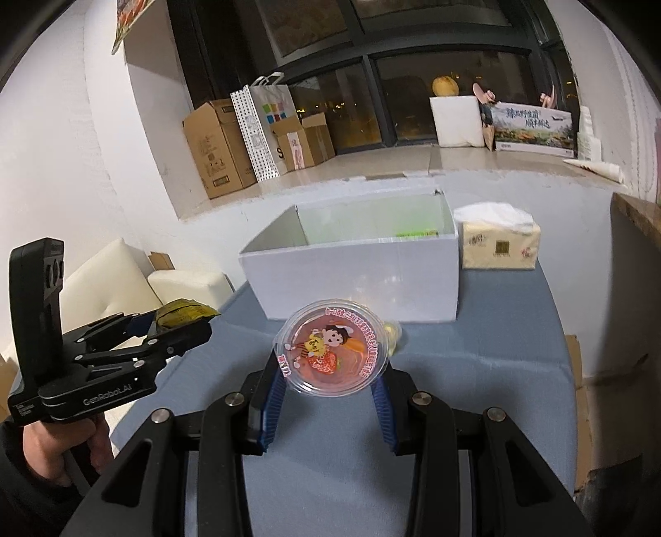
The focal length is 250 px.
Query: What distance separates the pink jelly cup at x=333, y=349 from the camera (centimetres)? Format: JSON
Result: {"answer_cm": 10.6}
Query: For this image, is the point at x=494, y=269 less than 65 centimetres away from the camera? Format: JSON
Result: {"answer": true}
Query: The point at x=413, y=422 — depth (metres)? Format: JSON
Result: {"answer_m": 0.068}
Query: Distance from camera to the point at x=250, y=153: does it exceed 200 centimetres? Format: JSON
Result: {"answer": false}
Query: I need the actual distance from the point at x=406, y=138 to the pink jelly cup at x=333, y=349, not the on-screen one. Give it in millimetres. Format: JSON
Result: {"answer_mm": 1066}
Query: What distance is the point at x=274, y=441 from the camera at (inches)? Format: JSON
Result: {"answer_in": 8.8}
